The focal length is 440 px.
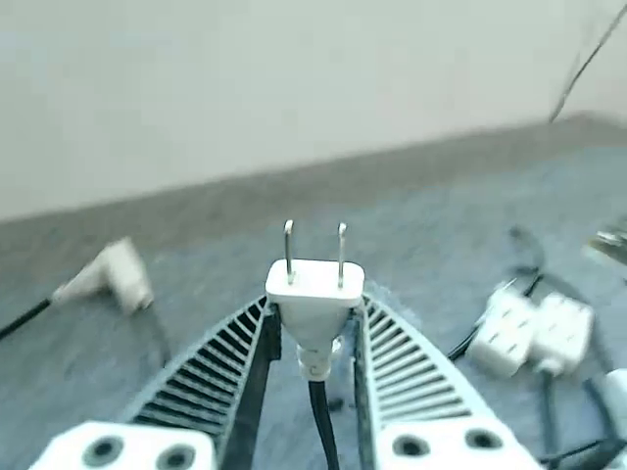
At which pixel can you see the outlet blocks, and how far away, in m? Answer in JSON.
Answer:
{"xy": [534, 328], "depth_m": 0.289}

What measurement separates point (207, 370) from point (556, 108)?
0.64 m

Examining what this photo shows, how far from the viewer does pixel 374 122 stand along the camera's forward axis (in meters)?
0.49

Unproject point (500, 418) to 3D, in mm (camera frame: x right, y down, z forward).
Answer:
(109, 106, 258)

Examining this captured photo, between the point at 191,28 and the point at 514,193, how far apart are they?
34.8cm

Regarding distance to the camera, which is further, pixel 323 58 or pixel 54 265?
pixel 323 58

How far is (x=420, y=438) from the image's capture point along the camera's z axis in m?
0.07

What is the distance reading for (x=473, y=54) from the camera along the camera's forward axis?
48.8cm

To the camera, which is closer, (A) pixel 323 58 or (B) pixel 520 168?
(A) pixel 323 58

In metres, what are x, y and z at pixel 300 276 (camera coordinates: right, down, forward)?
(-0.004, 0.011, 0.124)

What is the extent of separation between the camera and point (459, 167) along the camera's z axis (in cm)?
50.7

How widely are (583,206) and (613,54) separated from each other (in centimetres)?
27.3

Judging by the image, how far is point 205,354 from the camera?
0.330 ft

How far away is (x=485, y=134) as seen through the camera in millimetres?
585

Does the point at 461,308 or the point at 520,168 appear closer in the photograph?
the point at 461,308

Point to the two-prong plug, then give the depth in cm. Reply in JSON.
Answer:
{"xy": [313, 286], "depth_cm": 12.1}

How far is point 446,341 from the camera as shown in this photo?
0.987ft

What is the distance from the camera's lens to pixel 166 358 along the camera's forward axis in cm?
28.3

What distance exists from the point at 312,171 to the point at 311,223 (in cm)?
10.0
